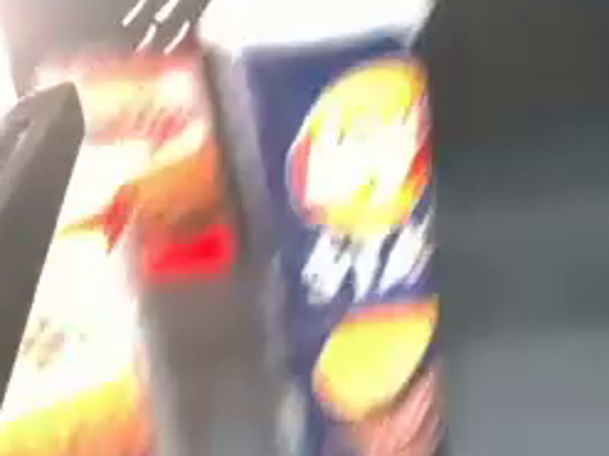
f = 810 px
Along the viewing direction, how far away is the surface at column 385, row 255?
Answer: roughly 24.9 centimeters
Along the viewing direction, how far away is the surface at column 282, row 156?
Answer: roughly 23.5 centimeters
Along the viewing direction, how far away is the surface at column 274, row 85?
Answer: roughly 22.8 centimeters
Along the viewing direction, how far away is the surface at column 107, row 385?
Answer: roughly 27.0 centimeters
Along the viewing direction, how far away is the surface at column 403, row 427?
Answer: roughly 27.2 centimeters
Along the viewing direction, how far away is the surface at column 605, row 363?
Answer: roughly 35.9 centimeters
